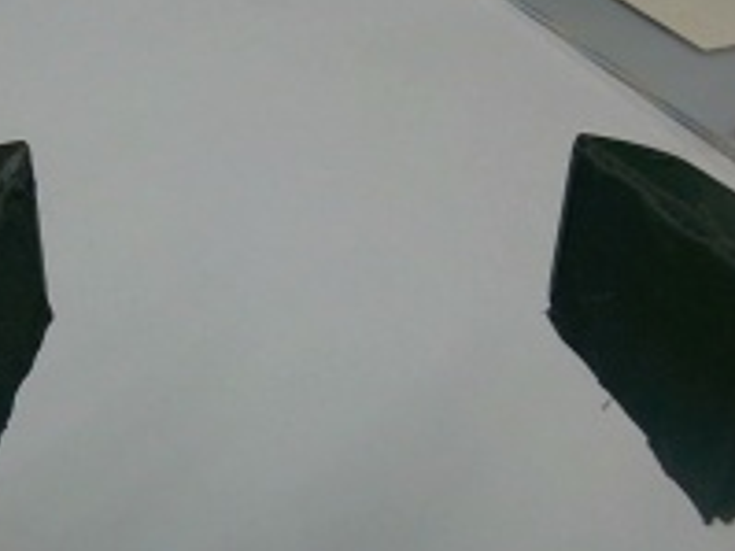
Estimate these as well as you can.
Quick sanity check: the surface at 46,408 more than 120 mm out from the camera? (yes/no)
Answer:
Yes
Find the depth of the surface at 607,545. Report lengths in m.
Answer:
0.181 m
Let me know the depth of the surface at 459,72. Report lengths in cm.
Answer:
33.6 cm
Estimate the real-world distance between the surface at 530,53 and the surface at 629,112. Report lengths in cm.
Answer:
5.4 cm
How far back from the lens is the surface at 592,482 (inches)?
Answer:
7.6 in
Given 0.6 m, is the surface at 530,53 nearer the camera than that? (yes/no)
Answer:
Yes
